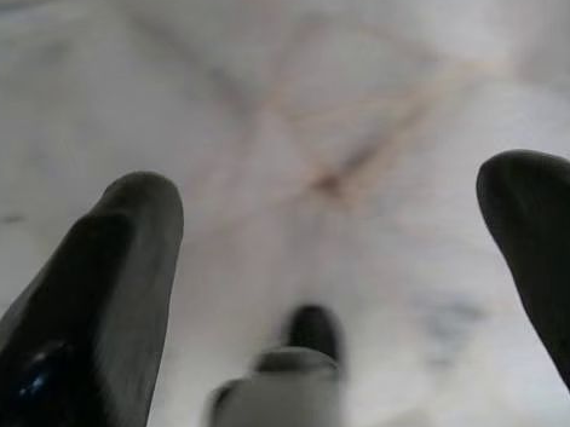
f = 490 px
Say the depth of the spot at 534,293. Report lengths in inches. 3.4 inches
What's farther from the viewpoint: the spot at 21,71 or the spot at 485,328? The spot at 21,71
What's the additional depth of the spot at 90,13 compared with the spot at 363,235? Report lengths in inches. 4.4 inches
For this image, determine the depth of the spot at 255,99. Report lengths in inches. 27.0 inches
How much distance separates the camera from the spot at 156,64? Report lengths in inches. 28.8 inches
